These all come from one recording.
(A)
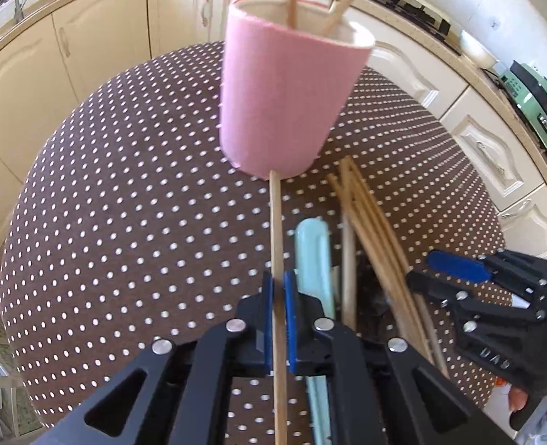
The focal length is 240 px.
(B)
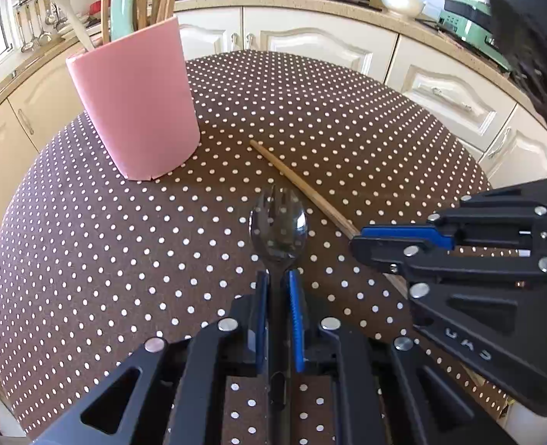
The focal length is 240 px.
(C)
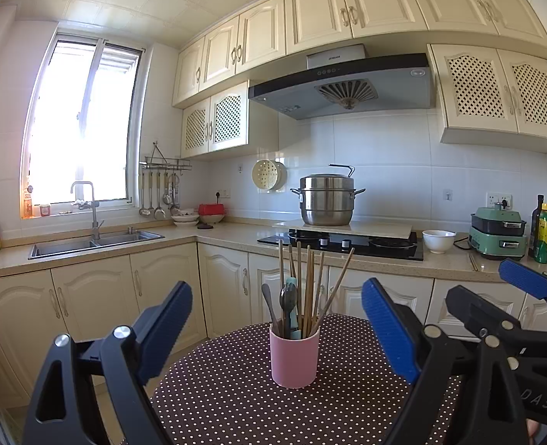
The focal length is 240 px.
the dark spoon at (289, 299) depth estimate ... 395 millimeters
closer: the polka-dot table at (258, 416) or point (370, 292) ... point (370, 292)
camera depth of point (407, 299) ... 714 millimeters
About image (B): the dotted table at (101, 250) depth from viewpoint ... 130 millimeters
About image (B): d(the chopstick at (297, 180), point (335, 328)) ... 108 millimeters
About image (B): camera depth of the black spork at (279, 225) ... 139 millimeters
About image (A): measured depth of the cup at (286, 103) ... 106 millimeters
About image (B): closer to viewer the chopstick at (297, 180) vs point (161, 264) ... point (161, 264)
